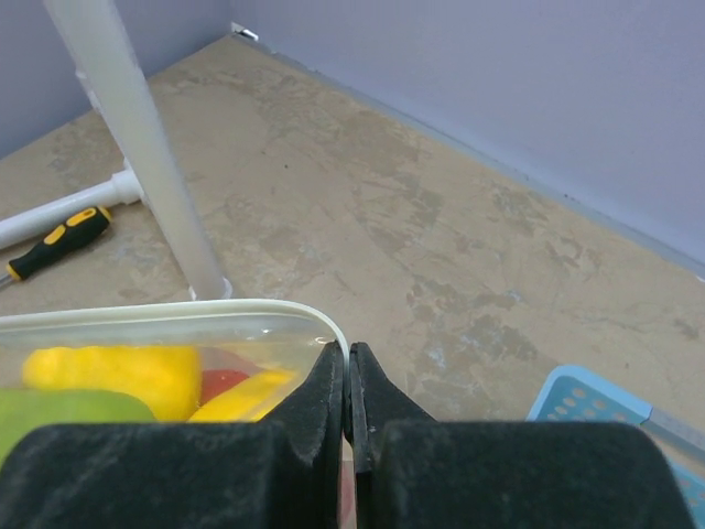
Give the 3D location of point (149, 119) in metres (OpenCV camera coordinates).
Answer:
(-0.107, -0.076, 0.252)

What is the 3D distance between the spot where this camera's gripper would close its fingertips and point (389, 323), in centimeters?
29.5

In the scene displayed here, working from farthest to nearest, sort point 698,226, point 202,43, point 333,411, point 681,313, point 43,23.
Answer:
point 202,43, point 43,23, point 698,226, point 681,313, point 333,411

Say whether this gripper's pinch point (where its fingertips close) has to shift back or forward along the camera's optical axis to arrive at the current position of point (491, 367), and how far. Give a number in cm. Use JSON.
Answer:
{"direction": "forward", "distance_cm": 26.7}

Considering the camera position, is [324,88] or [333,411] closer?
[333,411]

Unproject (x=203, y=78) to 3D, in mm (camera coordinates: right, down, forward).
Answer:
(-205, -255, 657)

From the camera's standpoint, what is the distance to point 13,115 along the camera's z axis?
1.869 ft

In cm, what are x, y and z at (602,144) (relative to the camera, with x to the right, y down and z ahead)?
(26.2, -12.6, 50.2)

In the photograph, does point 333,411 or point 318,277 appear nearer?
point 333,411

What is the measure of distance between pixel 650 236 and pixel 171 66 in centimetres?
65.1

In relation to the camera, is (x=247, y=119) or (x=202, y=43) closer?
(x=247, y=119)

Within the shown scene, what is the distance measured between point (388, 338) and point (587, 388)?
0.17 metres

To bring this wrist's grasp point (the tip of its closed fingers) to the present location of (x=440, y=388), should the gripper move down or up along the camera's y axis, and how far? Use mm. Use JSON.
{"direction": "down", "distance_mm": 77}

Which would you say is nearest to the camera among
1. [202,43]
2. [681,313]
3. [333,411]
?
[333,411]

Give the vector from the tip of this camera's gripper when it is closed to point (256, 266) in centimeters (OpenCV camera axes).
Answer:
(-9.4, -2.6, 32.6)

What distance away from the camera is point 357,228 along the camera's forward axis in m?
0.51

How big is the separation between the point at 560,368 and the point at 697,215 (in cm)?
28.9

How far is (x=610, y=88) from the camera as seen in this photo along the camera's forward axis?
461 mm

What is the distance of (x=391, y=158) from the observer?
1.869 feet

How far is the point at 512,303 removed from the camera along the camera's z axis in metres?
0.45

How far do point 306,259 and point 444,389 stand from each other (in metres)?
0.18

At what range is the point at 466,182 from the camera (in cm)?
54.8

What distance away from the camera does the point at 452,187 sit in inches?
21.37

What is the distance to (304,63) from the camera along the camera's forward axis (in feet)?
2.29

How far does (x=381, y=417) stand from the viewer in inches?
3.28

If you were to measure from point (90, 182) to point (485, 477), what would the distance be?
59.9 cm

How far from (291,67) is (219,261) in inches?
13.48
